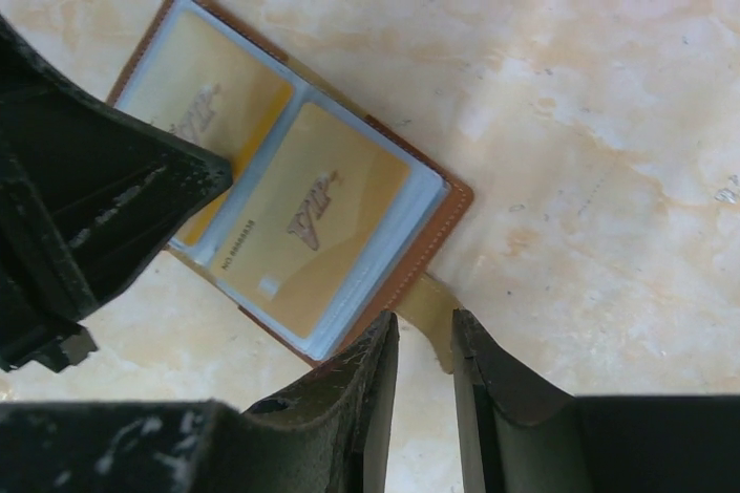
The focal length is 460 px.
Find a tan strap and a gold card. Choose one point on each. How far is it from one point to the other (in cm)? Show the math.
Tan strap: at (426, 306), depth ≈ 20.1 cm
Gold card: at (324, 193), depth ≈ 18.8 cm
Offset in the image plane ≈ 6.4 cm
Depth offset = 20.1 − 18.8 = 1.3 cm
Total distance = √(offset in the image plane² + depth offset²) = √(6.4² + 1.3²) = 6.5 cm
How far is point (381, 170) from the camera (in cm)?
18.4
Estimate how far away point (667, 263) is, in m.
0.190
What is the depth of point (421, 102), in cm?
19.4
